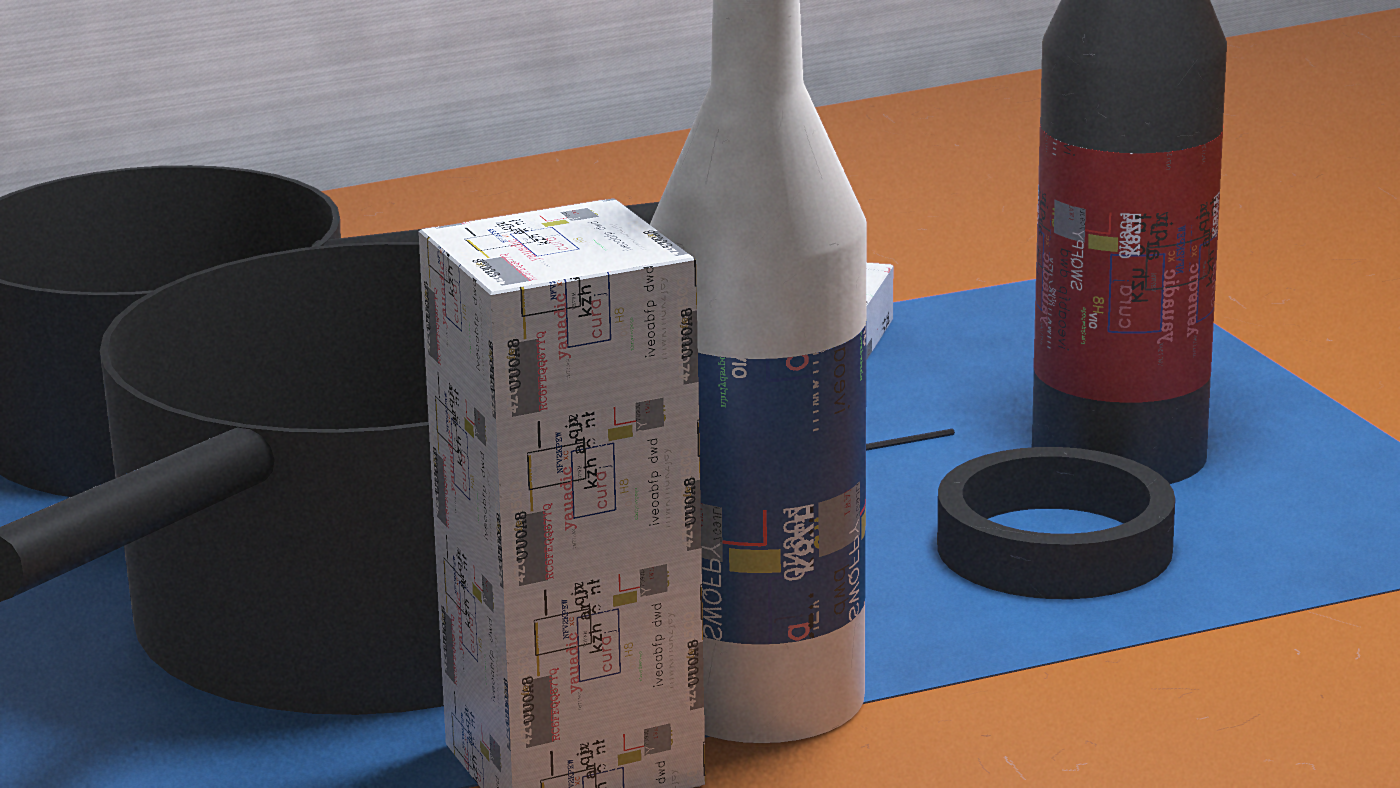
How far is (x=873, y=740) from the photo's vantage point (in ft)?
3.782

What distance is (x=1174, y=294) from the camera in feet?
4.332

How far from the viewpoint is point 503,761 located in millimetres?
1092

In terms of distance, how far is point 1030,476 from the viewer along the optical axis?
1327 millimetres

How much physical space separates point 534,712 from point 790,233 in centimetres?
18.5

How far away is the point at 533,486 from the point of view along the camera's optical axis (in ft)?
3.446

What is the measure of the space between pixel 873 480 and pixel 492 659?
0.320 metres

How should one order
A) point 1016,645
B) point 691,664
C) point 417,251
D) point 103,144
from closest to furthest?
1. point 691,664
2. point 1016,645
3. point 417,251
4. point 103,144

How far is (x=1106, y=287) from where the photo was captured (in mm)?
1318

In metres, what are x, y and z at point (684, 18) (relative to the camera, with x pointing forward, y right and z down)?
(1.882, -0.009, -0.223)

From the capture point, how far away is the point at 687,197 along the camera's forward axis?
1.091 metres

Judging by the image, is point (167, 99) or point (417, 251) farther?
point (167, 99)

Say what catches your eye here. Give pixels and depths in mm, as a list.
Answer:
- box (566,498): 1057 mm

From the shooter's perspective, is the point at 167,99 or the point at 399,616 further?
the point at 167,99

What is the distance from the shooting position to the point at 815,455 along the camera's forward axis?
111.2 cm

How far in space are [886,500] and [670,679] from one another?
0.265 m

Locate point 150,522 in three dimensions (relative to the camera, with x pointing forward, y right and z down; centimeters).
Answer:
(105.5, -18.3, 4.3)

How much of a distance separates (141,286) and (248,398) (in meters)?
0.199
